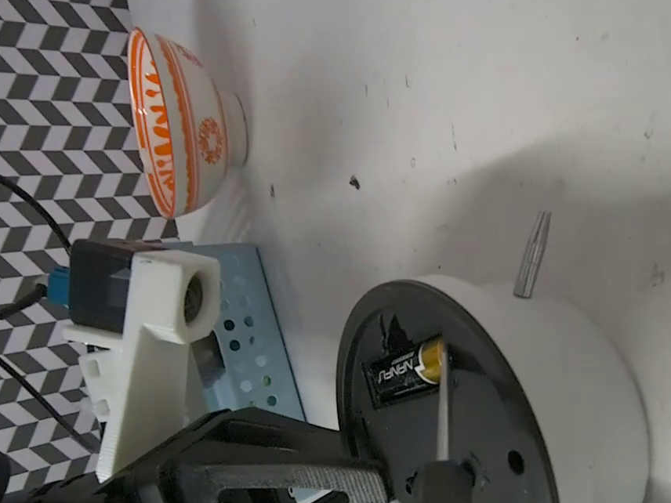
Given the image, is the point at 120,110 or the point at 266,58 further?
the point at 120,110

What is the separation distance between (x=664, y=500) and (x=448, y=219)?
0.12 metres

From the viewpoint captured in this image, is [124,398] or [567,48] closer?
[567,48]

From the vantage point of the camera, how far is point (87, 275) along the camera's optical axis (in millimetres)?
211

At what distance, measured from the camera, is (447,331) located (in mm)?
144

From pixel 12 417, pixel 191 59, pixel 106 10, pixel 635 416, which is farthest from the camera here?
pixel 106 10

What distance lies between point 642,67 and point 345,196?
15.3cm

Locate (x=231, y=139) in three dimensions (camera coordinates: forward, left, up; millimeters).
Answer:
(373, 66, 65)

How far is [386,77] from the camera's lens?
23.1 centimetres

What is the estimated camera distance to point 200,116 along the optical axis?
1.174ft

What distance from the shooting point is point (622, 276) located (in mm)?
144

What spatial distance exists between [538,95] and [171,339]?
0.15 metres

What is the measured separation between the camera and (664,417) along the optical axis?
0.14 metres

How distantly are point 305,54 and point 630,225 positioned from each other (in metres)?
0.19

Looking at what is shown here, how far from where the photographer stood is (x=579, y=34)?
0.498ft

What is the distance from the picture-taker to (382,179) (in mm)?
242

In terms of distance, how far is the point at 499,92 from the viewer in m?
0.18

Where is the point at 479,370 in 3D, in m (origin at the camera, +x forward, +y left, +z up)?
(0.136, -0.039, -0.030)

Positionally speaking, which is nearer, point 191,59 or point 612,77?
point 612,77

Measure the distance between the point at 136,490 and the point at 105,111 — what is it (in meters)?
0.57

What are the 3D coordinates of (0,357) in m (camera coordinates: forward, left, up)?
(0.591, 0.358, -0.111)

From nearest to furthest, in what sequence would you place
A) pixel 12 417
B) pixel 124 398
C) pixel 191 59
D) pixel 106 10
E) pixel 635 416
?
pixel 635 416
pixel 124 398
pixel 191 59
pixel 12 417
pixel 106 10

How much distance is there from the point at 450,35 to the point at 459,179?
1.78 inches
